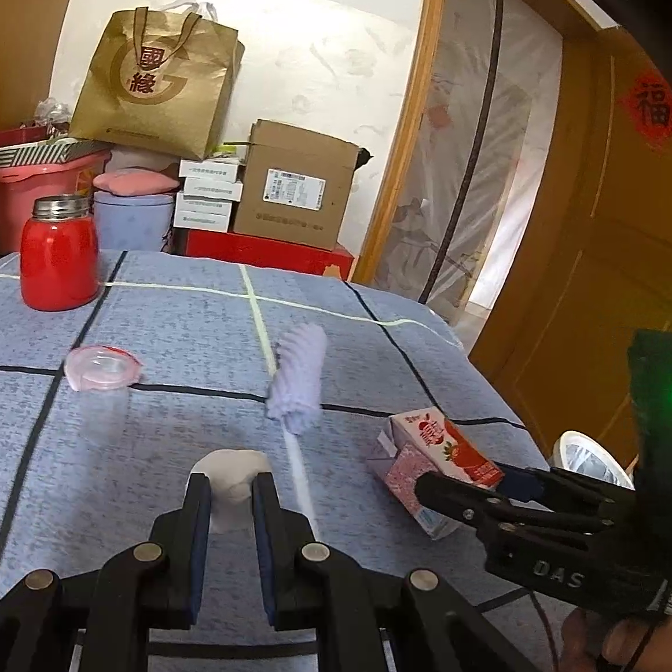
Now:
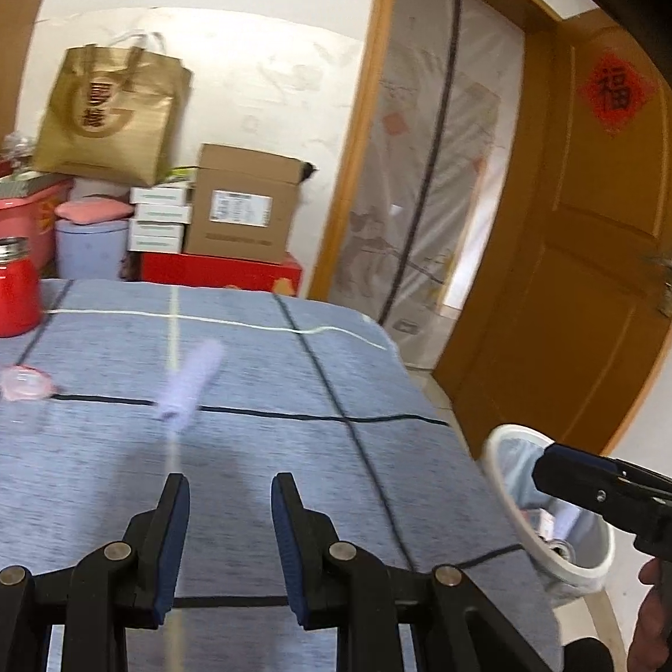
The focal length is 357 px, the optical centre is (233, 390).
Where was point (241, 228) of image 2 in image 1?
[294, 211]
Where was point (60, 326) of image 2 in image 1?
[123, 301]
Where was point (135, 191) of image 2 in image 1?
[183, 164]
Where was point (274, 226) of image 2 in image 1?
[327, 211]
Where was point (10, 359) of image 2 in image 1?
[65, 337]
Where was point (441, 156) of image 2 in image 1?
[483, 153]
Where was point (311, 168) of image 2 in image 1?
[367, 154]
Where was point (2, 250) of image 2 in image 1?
[55, 207]
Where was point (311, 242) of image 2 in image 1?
[358, 230]
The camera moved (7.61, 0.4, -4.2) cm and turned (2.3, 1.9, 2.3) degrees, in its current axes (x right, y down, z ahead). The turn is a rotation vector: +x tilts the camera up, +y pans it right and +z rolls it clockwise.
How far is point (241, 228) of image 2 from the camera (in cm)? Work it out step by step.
Match in image 1: (294, 211)
Lens distortion: too large to triangulate
Depth: about 76.7 cm
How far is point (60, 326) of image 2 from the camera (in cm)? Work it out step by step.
Match in image 1: (123, 301)
Lens distortion: too large to triangulate
Depth: about 37.0 cm
